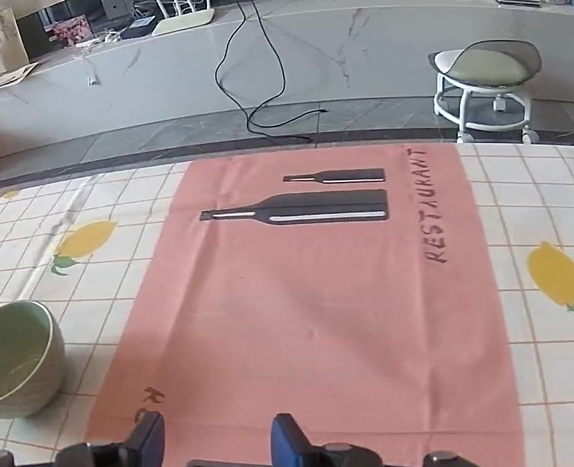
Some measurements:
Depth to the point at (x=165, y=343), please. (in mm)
343

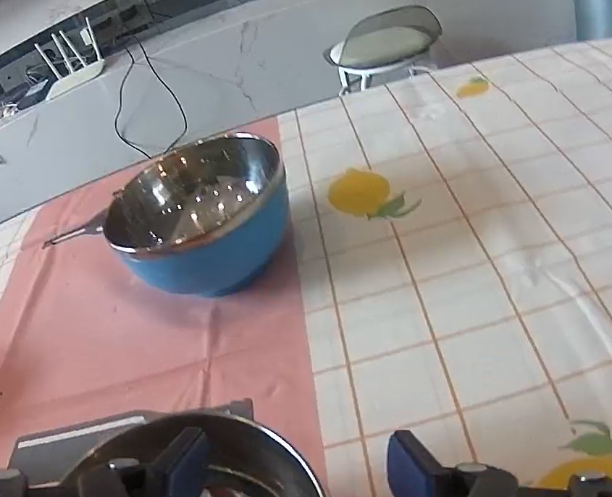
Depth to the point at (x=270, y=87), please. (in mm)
1484

